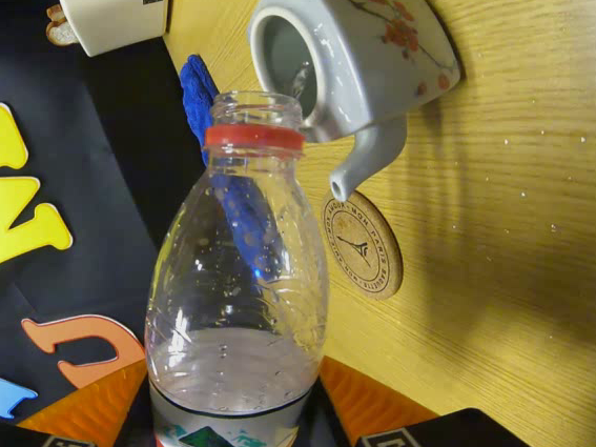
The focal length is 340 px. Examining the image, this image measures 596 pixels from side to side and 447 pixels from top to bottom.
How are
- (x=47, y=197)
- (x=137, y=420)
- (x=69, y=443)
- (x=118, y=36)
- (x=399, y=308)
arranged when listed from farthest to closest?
(x=47, y=197), (x=118, y=36), (x=399, y=308), (x=137, y=420), (x=69, y=443)

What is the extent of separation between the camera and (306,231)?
100 millimetres

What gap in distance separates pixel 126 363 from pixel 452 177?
2.566 feet

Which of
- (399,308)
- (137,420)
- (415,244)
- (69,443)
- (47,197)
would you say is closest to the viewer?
(69,443)

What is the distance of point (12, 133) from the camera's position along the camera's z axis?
1.358 feet

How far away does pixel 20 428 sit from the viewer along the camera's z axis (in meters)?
0.05

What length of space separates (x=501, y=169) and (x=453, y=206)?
45 mm

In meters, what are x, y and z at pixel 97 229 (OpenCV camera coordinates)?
(-0.362, 0.014, 0.532)

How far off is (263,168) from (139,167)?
1.709 ft

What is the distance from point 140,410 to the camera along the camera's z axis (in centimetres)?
8.9

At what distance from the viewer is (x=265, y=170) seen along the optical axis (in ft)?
0.31

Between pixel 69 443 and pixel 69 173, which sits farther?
pixel 69 173

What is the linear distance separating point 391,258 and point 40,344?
76.9 centimetres

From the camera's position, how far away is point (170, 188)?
1.863ft

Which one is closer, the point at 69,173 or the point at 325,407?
the point at 325,407

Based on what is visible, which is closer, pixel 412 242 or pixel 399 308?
pixel 412 242

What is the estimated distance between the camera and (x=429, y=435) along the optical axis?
2.78 inches

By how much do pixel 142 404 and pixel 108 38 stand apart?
0.51 m

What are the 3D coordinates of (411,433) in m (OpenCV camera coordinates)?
(0.035, 0.065, 0.073)

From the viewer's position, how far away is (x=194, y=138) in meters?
0.57

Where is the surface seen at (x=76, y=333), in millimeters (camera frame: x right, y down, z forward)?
(-471, 283, 579)

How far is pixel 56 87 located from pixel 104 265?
15.52 inches

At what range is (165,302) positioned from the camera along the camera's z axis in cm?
9.0
